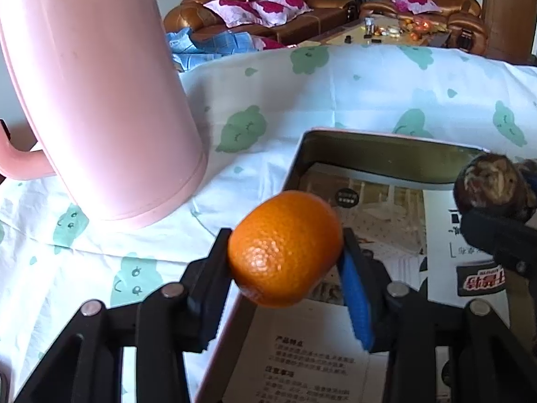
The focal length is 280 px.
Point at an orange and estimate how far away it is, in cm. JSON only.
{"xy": [287, 244], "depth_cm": 9.2}
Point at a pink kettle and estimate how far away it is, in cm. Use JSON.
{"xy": [71, 11], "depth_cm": 11.7}
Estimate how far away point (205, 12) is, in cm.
208.5
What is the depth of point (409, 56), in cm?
29.8
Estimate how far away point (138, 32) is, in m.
0.162
